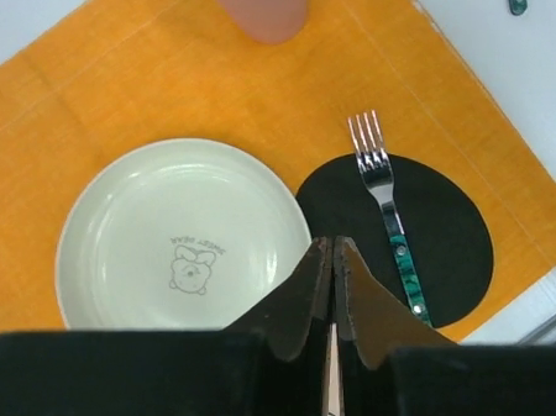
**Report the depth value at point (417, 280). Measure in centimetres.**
36.7

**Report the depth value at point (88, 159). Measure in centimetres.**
41.9

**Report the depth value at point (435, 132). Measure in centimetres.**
37.7

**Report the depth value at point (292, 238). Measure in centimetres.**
37.7

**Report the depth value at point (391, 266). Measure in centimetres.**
37.6

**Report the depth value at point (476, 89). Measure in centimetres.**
37.4

